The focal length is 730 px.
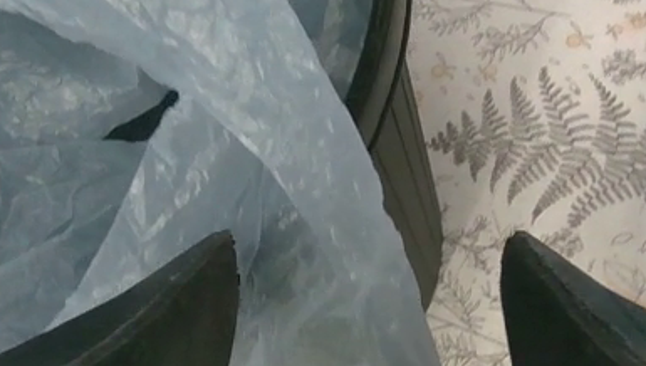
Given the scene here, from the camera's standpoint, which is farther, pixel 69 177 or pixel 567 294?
pixel 69 177

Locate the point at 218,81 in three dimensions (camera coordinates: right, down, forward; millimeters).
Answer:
(-18, -18, 127)

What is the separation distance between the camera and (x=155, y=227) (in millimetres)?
148

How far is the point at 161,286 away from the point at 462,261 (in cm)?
33.0

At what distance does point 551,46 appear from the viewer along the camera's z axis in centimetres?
45.3

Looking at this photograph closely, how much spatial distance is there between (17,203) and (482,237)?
10.47 inches

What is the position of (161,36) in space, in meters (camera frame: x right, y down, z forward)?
(-0.028, -0.025, 0.126)

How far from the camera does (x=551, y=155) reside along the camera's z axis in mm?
430

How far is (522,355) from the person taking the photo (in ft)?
0.42

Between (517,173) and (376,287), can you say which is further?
(517,173)

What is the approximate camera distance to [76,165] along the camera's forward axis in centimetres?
26.0

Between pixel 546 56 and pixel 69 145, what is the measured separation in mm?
306

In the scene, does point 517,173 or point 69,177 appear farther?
point 517,173

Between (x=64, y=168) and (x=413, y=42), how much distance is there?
0.936ft

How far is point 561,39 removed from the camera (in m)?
0.45

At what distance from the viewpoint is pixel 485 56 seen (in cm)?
46.4

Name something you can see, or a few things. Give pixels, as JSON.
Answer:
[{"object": "bin wall", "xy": [398, 133]}]

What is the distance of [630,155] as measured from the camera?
41.6 centimetres
